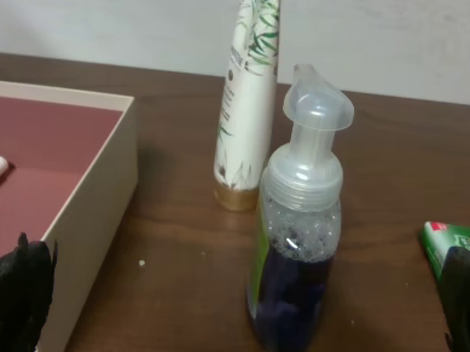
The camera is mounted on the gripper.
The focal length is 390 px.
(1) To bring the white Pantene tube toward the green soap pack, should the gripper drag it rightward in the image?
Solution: Yes
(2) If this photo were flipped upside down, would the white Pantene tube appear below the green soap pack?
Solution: Yes
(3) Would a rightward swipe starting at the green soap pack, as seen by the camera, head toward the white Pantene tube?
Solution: No
